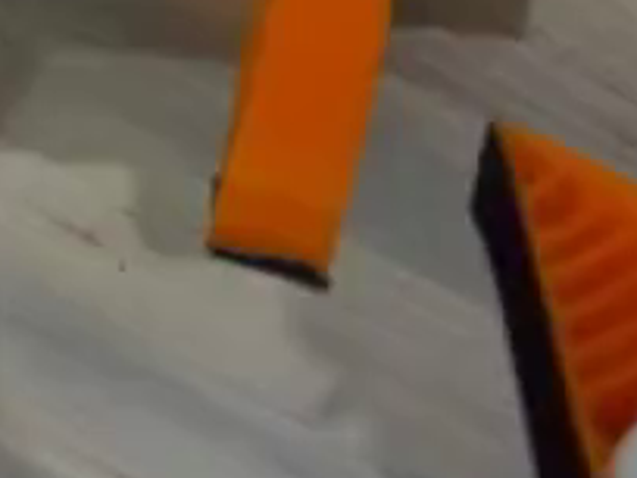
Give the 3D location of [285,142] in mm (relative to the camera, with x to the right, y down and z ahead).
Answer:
(-5, -15, 177)

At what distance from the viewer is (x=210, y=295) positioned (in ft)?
0.934

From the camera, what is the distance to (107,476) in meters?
0.312

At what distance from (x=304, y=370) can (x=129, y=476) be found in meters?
0.058

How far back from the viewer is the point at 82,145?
0.265 metres

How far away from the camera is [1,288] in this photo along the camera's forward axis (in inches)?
11.19

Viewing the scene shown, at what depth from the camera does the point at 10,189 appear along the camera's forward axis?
0.270 metres

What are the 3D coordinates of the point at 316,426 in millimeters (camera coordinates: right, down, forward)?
(-1, 47, 304)

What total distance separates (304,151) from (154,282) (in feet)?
0.377

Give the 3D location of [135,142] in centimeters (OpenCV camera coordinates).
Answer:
(-4.3, -2.3, 26.4)

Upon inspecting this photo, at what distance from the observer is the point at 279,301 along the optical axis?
286 mm

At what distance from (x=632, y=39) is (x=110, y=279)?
0.134 metres

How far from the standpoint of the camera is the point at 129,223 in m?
0.275

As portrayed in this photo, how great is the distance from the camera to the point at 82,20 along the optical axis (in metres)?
0.249

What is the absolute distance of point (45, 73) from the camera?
25.6 centimetres
